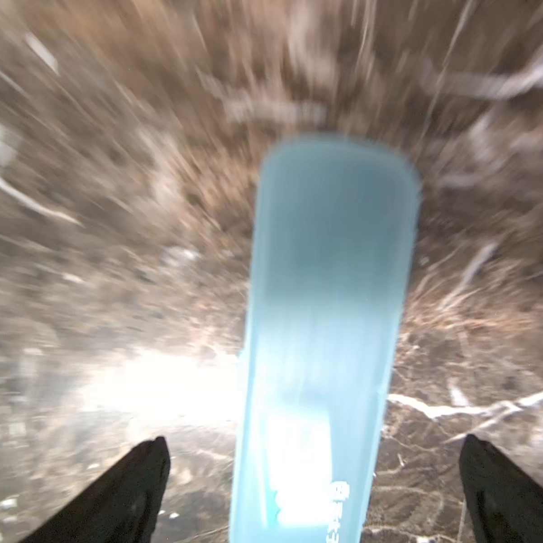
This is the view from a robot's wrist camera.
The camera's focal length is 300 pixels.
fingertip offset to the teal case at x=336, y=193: Right by 0 inches, up by 2 inches and forward by 3 inches.
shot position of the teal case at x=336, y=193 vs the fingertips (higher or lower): Higher.
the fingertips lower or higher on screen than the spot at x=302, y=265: Lower.
